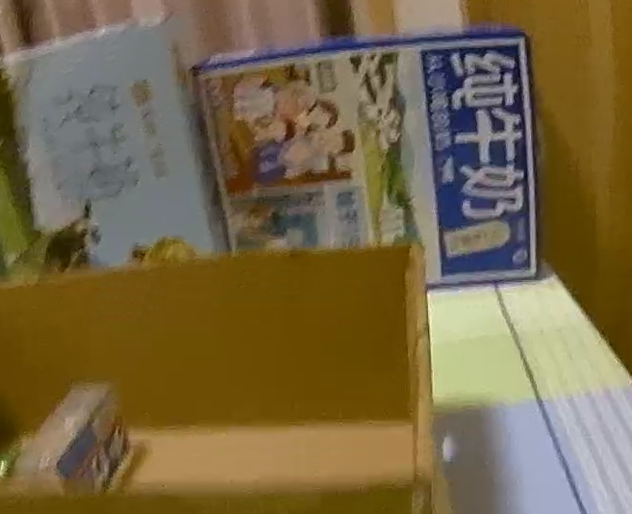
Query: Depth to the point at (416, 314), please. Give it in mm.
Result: 344 millimetres
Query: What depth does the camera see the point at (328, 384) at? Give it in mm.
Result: 464 millimetres
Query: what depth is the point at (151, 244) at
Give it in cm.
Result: 60.2 centimetres
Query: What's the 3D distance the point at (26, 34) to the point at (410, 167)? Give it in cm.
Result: 113.0 centimetres
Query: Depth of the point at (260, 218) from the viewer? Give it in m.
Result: 0.640 metres
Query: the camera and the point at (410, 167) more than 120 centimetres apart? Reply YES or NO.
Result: NO
